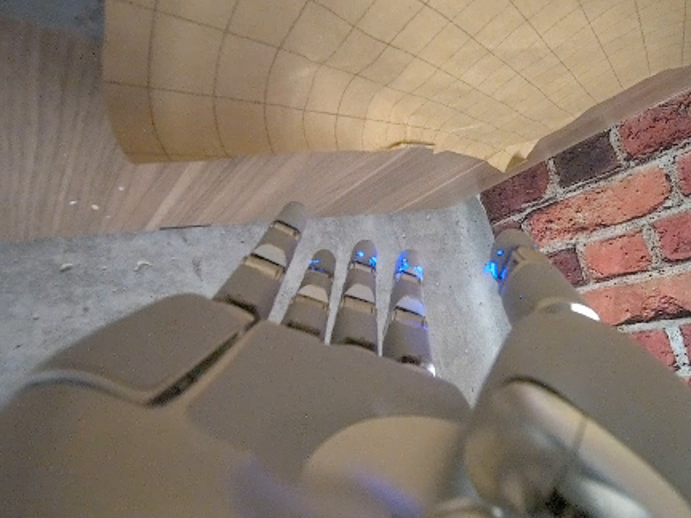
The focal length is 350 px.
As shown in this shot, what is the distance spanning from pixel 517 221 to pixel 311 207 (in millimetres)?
377

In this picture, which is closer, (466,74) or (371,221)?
(466,74)

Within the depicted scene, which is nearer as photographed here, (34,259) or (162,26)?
(162,26)

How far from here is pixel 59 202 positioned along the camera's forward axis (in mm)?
258

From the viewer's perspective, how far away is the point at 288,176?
317 millimetres

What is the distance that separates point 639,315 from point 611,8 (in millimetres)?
433

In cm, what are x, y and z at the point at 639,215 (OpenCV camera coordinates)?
(42.0, -5.8, 45.7)

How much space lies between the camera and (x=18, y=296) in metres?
0.29

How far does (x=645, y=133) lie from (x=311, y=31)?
512 millimetres

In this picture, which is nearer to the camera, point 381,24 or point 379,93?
point 381,24

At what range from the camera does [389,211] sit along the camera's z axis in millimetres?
557

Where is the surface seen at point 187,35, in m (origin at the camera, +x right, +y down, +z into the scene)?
(-0.063, -0.084, 0.156)

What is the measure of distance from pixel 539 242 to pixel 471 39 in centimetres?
45.0

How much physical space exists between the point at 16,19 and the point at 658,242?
0.63 meters

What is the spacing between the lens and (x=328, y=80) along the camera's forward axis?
0.21 metres

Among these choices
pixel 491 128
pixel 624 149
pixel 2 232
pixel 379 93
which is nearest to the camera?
pixel 379 93

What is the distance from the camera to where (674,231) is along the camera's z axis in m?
0.43

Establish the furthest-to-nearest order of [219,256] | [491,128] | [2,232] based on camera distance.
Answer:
[219,256] → [491,128] → [2,232]

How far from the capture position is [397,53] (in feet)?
0.65

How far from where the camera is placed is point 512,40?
0.21 meters

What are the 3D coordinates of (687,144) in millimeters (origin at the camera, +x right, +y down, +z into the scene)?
(446, -139, 409)

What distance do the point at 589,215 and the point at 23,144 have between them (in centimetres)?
61.4

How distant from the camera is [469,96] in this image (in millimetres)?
269
